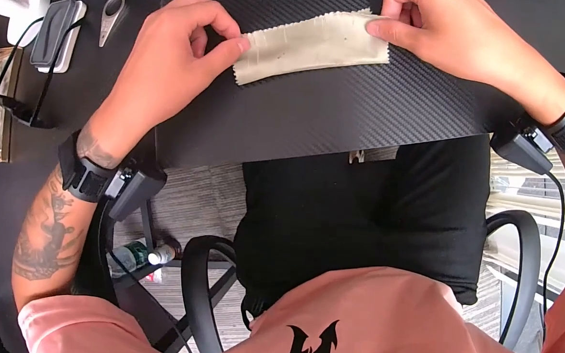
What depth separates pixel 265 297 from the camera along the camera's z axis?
503 millimetres

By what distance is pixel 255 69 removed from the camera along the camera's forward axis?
240mm

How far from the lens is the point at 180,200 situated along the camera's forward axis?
1104 millimetres

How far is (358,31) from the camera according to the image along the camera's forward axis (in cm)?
22.7

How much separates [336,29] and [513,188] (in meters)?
1.113

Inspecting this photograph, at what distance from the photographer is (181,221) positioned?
1105 millimetres

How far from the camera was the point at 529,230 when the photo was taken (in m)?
0.358

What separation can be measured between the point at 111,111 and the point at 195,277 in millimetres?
314

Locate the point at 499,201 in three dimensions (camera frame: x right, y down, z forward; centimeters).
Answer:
(75.8, 11.8, 84.2)

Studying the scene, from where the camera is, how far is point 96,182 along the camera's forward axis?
0.210m

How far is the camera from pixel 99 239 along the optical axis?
0.289 m

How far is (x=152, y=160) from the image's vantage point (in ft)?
0.880

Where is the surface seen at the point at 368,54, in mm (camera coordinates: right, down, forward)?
(72, -102, 227)

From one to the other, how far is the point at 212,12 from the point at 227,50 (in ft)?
0.114

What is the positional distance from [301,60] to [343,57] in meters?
0.037

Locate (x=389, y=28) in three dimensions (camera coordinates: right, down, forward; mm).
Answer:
(84, -117, 202)
